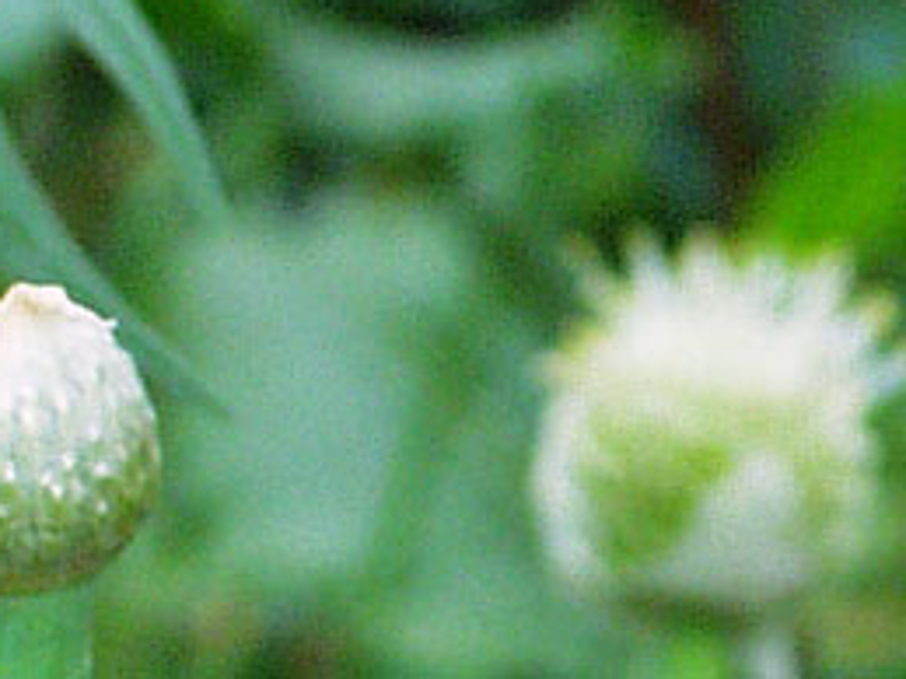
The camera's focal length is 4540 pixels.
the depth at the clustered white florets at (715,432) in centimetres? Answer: 56.1
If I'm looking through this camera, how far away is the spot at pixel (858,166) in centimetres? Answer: 81.5
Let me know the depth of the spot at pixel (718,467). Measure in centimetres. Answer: 55.9
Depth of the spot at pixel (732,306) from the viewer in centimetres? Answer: 60.3
